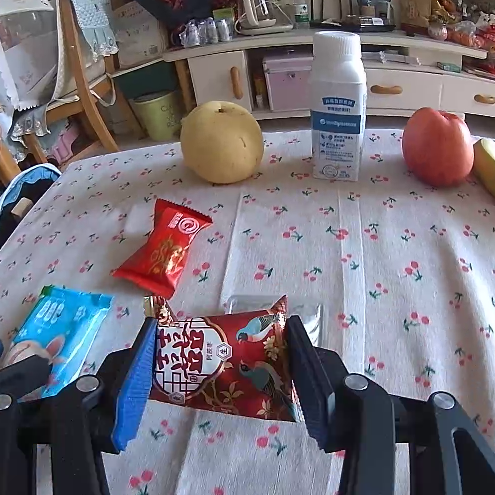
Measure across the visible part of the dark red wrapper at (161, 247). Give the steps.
Actual span ≈ 7.4 cm
Opposite edges: (140, 286), (184, 205)
Apparent span = √((184 - 140)² + (286 - 205)²) = 92 px
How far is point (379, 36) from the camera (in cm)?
90.3
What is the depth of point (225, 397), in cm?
9.9
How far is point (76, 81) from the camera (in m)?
1.003
